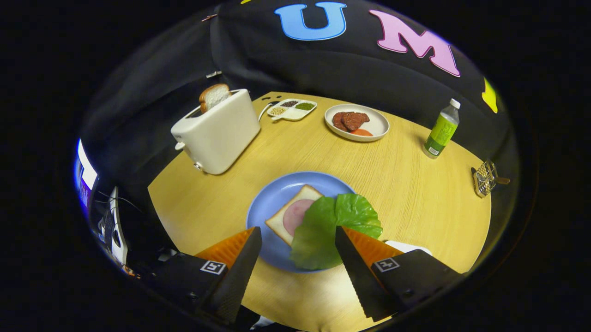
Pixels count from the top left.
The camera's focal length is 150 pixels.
(1) Find how much deeper the blue plate seen at (277, 192) is than the bread slice seen at (278, 222) in this image. Report lengths in centimetres. Format: JSON
Solution: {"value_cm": 4.4}
(2) Less than 40 cm between the lens and the pink ham round seen at (295, 212)? Format: JSON
Solution: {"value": true}
(3) How far would I have to move to get from the pink ham round seen at (295, 212) to the bread slice seen at (278, 222) in a straight line in centimetres? Format: JSON
Solution: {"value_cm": 3.5}
(4) What's the difference between how far the small divided dish seen at (292, 109) is and how far the green lettuce leaf seen at (334, 219) is from the camera in centimetres? Format: JSON
Solution: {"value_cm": 29.4}
